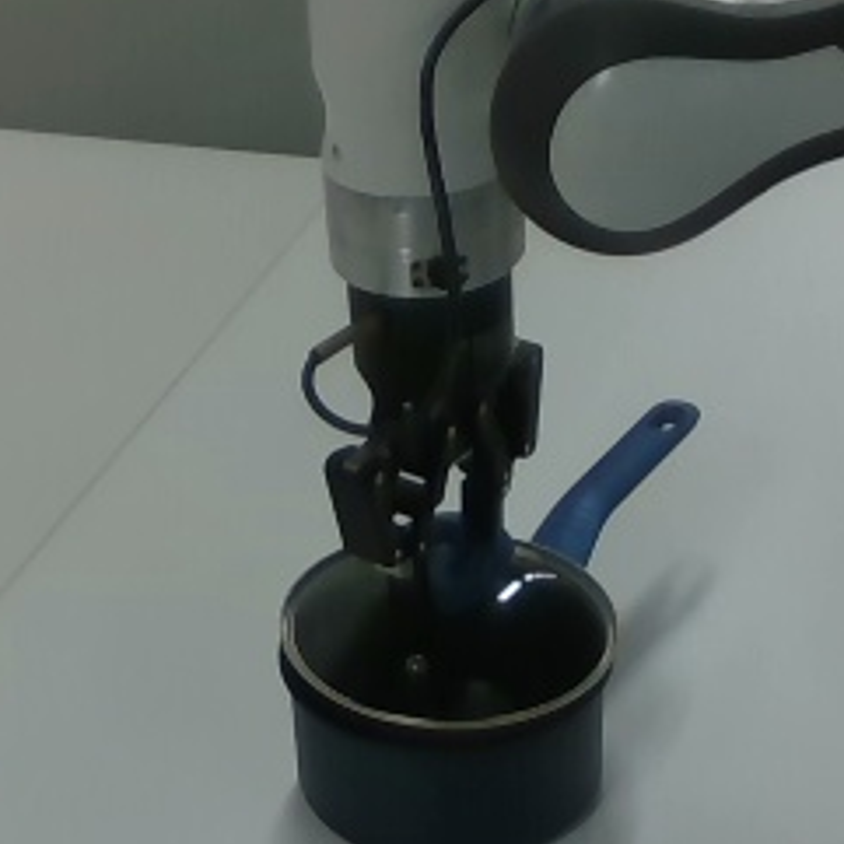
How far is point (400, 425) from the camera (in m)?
0.96
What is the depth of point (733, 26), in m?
0.76
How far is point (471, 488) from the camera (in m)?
1.05
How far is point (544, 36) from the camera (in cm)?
77.4
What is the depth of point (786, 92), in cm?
76.5
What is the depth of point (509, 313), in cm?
94.8
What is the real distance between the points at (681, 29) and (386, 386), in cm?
24.1
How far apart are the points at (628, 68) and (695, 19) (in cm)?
2.9
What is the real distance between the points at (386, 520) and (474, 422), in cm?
6.8
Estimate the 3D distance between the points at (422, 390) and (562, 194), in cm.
17.3
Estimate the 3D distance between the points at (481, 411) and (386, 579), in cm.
9.3
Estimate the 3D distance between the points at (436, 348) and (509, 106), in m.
0.16
